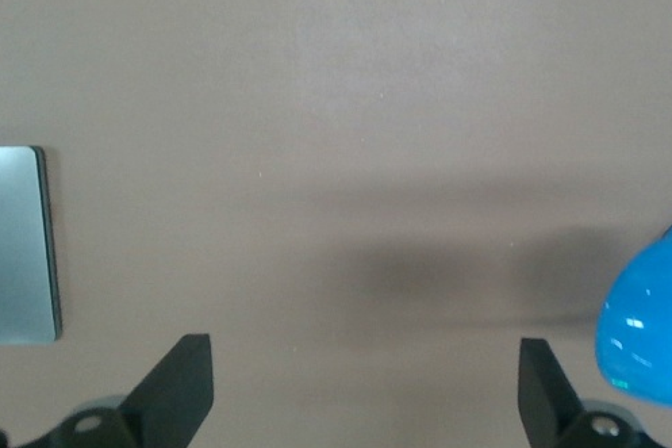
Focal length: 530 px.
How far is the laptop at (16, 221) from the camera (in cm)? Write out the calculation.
True size ≈ 21.3 cm
Edges: (16, 146), (16, 344)
Apparent size = 344 − 146 = 198 px
Depth = focal length × true size / apparent size = 530 × 21.3 / 198 = 57.0 cm
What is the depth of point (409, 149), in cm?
53.1
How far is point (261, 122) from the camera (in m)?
0.53
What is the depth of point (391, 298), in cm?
55.0
